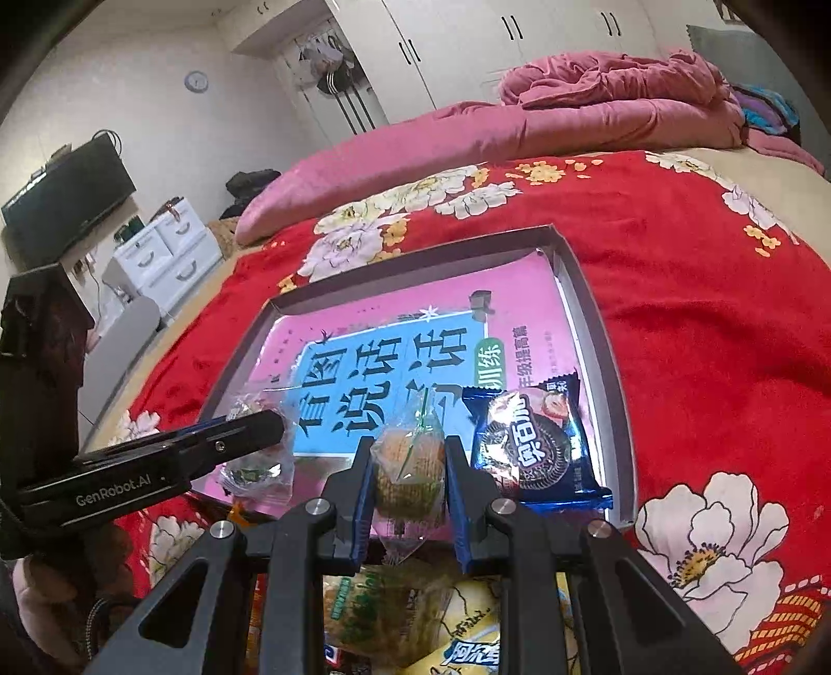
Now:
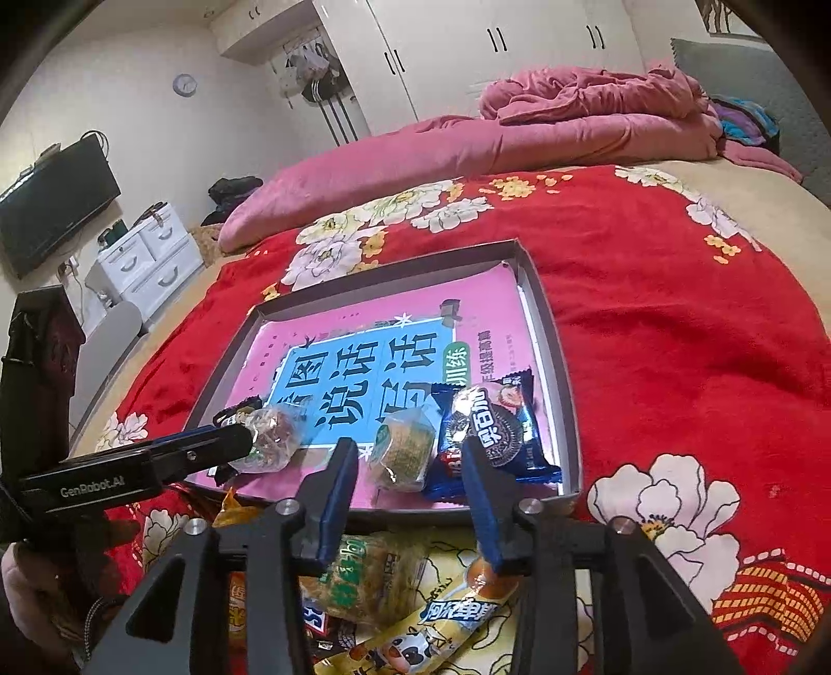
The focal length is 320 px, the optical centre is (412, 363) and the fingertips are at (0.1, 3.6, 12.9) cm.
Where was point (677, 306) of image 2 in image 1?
[721, 302]
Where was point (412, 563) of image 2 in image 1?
[437, 594]
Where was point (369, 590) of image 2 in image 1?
[386, 627]
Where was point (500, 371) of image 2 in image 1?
[540, 373]
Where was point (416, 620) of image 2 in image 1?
[439, 660]
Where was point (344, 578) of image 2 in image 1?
[358, 614]
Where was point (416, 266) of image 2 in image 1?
[442, 254]
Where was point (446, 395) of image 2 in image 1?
[481, 402]
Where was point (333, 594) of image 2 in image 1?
[346, 630]
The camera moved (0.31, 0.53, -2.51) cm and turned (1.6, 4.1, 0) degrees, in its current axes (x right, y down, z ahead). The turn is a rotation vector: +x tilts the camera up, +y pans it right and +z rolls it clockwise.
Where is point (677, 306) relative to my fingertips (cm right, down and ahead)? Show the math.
In image 1: (721, 302)
Lens distortion: too large to triangulate
Depth ~ 16.9 cm
Right of the camera ~ 19.2 cm
Down from the camera ~ -4.2 cm
From the fingertips = (right, down, depth) - fingertips = (19.2, -4.2, 16.9) - (0.1, 3.6, 12.9) = (19.1, -7.8, 4.0) cm
Would closing now pinch that exact spot? no
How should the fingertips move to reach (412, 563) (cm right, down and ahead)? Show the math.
In image 1: (437, 594)
Lens distortion: too large to triangulate
Depth ~ 13.6 cm
Right of the camera ~ 0.0 cm
Down from the camera ~ 9.9 cm
From the fingertips = (right, down, depth) - fingertips = (0.0, 9.9, 13.6) - (0.1, 3.6, 12.9) = (-0.1, 6.3, 0.7) cm
Would closing now pinch that exact spot? no
